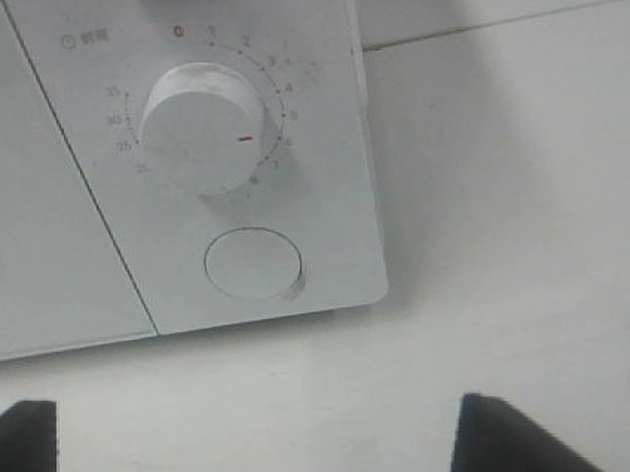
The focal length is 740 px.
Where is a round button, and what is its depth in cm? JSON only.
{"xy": [248, 263], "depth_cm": 25.5}
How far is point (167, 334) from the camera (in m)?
0.29
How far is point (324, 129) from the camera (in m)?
0.22
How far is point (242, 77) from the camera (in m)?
0.21
